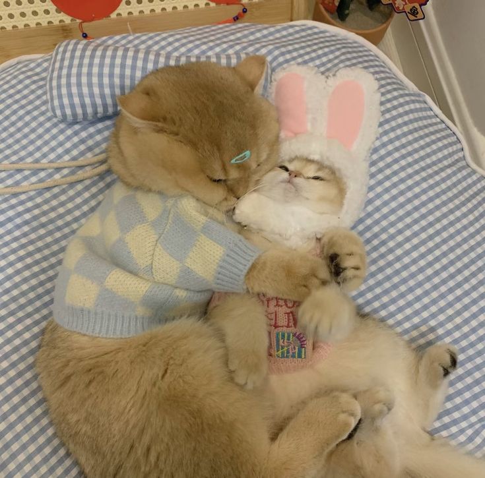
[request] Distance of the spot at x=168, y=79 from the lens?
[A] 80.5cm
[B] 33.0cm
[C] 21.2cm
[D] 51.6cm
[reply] A
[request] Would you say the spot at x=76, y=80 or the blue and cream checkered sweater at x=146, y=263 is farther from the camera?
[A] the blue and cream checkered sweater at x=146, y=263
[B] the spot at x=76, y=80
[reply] B
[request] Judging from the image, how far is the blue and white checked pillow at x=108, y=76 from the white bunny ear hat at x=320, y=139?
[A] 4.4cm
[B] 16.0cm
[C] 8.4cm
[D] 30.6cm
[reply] D
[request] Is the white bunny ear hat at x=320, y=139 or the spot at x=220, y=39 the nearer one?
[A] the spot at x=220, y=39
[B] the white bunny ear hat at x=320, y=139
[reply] B
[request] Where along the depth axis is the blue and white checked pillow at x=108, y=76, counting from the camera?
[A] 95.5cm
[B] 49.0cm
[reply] A
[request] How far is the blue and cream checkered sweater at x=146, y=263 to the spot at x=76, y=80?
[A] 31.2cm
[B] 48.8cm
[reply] A
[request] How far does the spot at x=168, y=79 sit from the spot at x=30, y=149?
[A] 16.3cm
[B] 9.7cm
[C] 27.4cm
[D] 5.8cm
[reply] C
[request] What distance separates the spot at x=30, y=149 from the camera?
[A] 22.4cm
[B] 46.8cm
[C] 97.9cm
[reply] C
